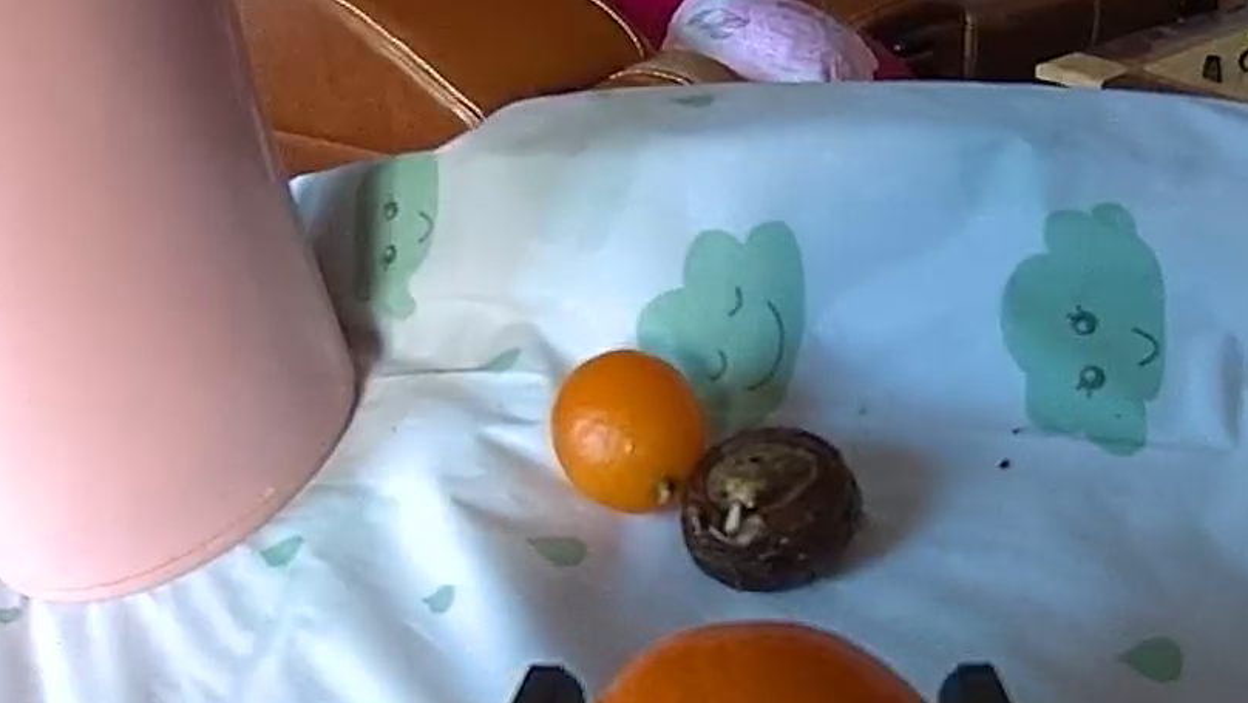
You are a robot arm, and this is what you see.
If a scanner read this picture from top to bottom, which of the pink kettle or the dark wrinkled fruit at [771, 509] would get scanned last?
Answer: the dark wrinkled fruit
Rotate the picture 90 degrees clockwise: which edge, bottom or top, is the pink kettle now closer to?
Answer: top
If the pink kettle is dragged toward the dark wrinkled fruit at [771, 509], which side of the pink kettle trails, left or right?
Answer: left
Viewed upside down, would the dark wrinkled fruit at [771, 509] look lower in the photo than the pink kettle?
Answer: no
